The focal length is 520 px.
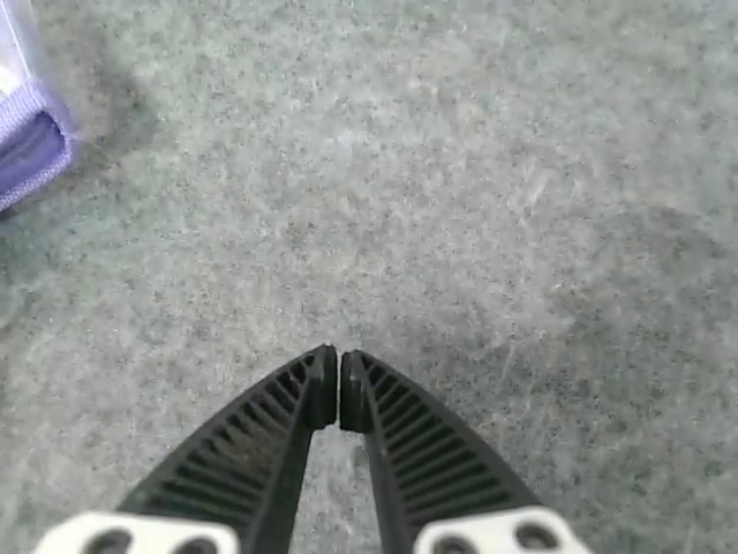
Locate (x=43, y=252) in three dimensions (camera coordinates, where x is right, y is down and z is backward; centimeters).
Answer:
(-11.6, -0.9, -17.9)

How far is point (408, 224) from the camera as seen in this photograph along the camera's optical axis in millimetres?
175

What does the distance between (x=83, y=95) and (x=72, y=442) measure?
0.130 m

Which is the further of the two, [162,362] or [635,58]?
[635,58]

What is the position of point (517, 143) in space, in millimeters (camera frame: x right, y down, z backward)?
(48, -47, -182)

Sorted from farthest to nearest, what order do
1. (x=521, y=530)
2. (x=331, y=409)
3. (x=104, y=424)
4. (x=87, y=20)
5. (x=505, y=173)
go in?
(x=87, y=20) → (x=505, y=173) → (x=104, y=424) → (x=331, y=409) → (x=521, y=530)

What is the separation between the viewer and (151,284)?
17.3cm

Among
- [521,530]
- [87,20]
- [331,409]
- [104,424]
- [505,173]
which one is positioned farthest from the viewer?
[87,20]

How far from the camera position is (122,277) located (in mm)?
174

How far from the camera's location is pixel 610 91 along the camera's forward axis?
0.187m

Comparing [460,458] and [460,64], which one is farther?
[460,64]

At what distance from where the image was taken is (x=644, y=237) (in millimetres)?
168

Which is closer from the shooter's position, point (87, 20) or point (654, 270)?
point (654, 270)

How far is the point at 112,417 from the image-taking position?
0.522 ft

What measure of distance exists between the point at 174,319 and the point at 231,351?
0.022 metres

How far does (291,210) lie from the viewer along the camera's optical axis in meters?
0.179

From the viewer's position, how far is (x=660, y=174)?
17.5 cm

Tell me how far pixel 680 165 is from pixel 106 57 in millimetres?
218

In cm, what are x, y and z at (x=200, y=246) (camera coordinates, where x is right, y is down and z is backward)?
(-6.1, -1.1, -17.6)

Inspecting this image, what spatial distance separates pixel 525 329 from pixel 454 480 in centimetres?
8.1

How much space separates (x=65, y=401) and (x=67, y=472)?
2.1 cm

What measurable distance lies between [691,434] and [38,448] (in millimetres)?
191

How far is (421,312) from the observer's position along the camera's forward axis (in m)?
0.164
